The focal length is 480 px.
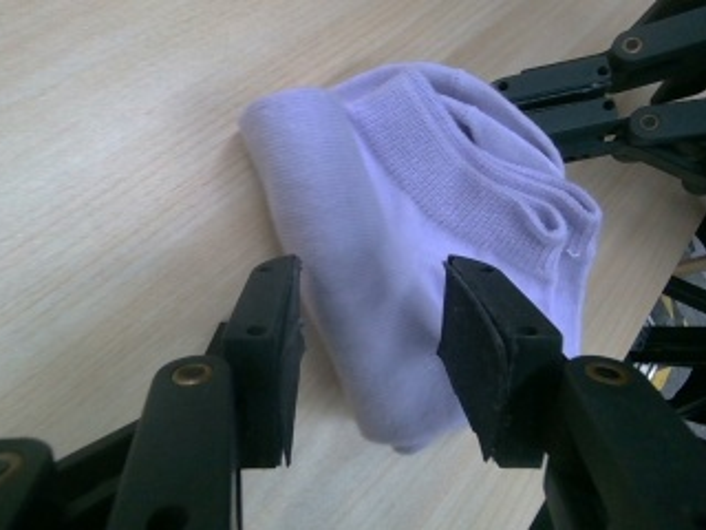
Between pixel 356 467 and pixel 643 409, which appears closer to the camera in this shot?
pixel 643 409

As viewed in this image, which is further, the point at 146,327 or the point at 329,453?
the point at 329,453

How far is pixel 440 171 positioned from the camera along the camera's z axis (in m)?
0.127

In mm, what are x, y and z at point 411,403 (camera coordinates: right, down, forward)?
(12, 28, 97)

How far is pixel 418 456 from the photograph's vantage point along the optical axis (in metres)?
0.144

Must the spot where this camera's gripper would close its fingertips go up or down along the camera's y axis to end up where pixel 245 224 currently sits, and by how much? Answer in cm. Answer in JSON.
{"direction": "up", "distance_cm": 1.8}

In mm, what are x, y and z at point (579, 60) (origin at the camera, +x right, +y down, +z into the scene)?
(65, -59, 141)

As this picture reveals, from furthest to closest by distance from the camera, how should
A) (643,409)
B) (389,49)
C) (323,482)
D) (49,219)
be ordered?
(389,49)
(323,482)
(49,219)
(643,409)

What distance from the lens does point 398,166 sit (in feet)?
0.418

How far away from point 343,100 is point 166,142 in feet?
0.156

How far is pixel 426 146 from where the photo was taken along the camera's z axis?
0.413 ft

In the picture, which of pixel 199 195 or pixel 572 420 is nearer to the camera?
pixel 572 420

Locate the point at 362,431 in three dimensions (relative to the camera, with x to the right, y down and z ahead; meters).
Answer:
(0.002, 0.035, 0.100)

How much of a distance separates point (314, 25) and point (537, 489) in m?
0.167

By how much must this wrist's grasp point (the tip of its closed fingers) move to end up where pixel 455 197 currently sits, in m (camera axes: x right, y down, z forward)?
(0.022, -0.024, 0.008)

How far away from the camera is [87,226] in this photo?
0.105 metres

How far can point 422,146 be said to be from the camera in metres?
0.126

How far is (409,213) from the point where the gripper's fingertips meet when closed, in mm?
22

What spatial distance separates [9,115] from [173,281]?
0.050 m

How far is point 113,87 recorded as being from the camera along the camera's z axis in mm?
110

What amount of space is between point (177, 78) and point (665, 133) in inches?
5.18

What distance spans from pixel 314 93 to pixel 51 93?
0.060m

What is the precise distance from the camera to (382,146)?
0.126 meters

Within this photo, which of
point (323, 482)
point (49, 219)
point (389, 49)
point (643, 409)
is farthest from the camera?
point (389, 49)

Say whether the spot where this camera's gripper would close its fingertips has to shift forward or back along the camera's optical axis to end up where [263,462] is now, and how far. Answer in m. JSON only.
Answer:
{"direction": "back", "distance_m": 0.041}

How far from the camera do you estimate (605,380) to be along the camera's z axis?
6.6 cm
